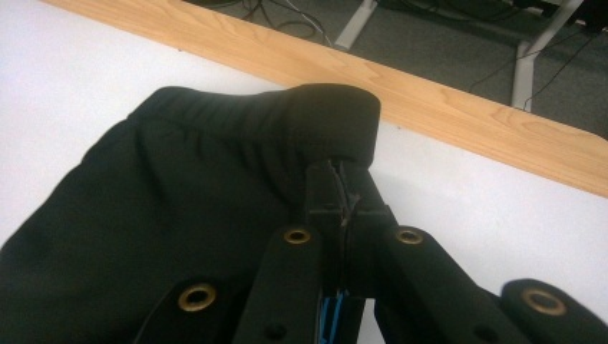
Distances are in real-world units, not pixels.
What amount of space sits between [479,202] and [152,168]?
0.221 meters

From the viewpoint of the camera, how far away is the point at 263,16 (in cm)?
138.8

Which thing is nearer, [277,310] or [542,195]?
[277,310]

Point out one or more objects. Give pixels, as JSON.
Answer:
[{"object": "rolled waistband", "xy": [321, 113]}]

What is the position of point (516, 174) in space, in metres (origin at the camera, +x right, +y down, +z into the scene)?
(0.160, 0.002, 0.232)

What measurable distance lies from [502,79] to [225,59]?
1376 millimetres

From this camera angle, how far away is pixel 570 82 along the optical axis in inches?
51.81

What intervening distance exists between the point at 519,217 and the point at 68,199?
28.7cm

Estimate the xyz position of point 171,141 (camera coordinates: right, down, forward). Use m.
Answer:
(-0.091, -0.021, 0.213)

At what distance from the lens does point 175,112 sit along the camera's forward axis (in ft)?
0.737

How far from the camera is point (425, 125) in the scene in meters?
0.283

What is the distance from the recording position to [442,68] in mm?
1304

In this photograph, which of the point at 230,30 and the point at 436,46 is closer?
the point at 230,30

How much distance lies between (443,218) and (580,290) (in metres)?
0.084

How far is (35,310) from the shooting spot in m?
0.146

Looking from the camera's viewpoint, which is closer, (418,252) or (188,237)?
(418,252)

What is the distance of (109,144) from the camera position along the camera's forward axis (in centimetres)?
20.7

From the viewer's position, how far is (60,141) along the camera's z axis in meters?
0.210
